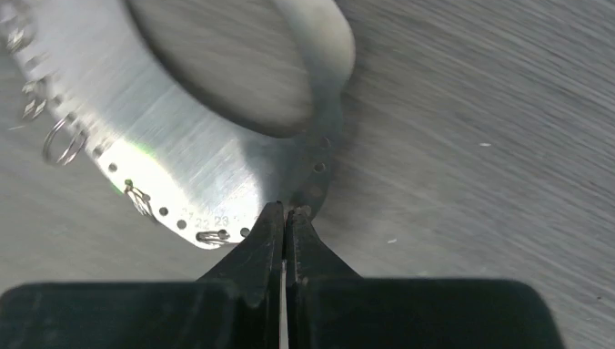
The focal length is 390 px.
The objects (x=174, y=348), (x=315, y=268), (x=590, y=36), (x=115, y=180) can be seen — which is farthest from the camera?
(x=115, y=180)

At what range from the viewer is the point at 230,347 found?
0.126 ft

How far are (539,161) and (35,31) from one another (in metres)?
0.226

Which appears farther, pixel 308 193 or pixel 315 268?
pixel 308 193

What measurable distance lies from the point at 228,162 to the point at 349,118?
0.057 metres

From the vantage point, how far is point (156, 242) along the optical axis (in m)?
0.191

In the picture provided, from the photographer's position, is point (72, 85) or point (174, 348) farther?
point (72, 85)

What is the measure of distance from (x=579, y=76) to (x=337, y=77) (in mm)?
96

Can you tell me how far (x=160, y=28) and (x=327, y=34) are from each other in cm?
7.2

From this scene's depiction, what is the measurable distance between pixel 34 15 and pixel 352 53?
0.141 meters

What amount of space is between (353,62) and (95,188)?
0.441 ft

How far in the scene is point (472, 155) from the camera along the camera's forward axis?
16.9cm

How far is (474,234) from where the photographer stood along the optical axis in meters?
0.177

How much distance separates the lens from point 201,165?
176mm

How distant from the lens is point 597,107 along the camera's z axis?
0.161m

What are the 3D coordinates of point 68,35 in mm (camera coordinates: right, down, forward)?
(-105, -61, 167)

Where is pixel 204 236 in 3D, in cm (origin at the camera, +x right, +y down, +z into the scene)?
(-4.8, 2.9, 18.2)

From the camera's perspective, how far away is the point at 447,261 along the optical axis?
181 millimetres

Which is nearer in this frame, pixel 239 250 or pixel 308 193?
pixel 239 250

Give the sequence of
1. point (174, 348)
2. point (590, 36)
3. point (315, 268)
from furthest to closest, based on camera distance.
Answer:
point (590, 36) → point (315, 268) → point (174, 348)

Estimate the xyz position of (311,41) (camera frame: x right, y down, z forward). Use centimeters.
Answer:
(0.2, -5.5, 16.2)

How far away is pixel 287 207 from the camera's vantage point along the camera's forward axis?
175 millimetres

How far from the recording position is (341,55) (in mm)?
162
